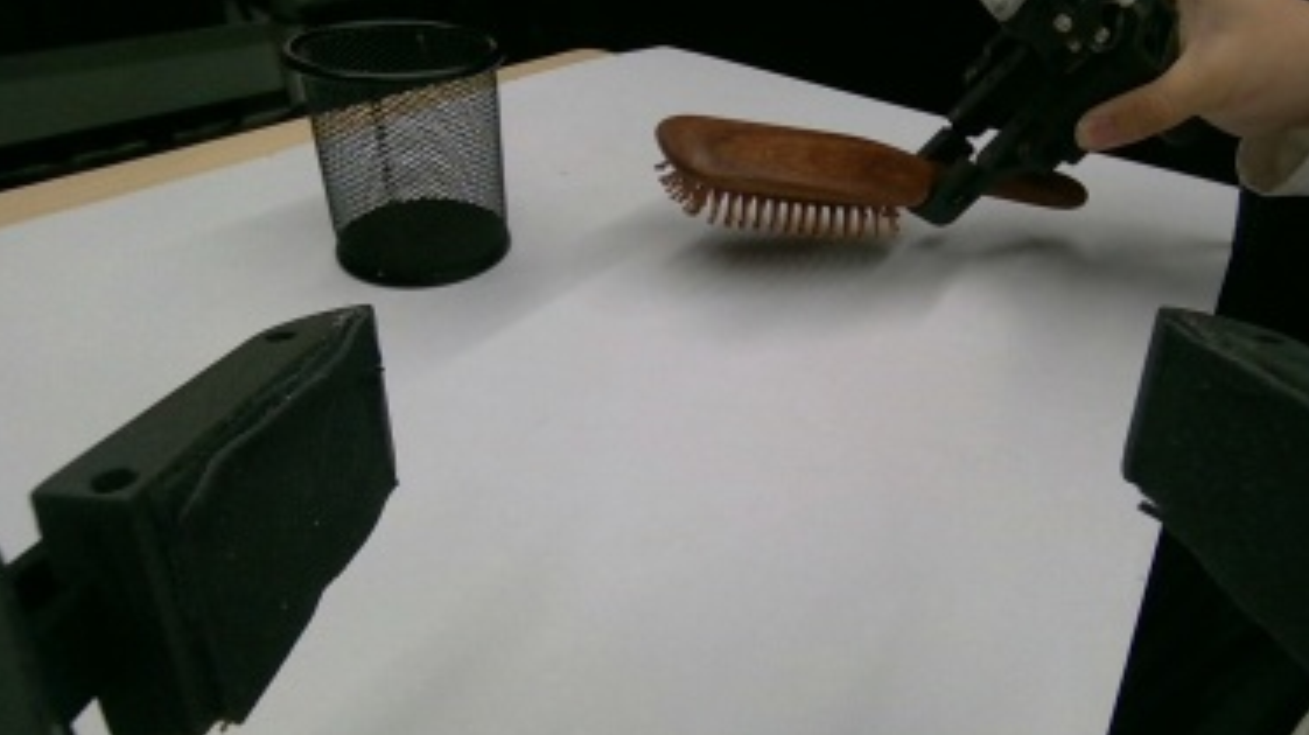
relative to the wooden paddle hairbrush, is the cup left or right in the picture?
left
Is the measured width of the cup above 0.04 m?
yes
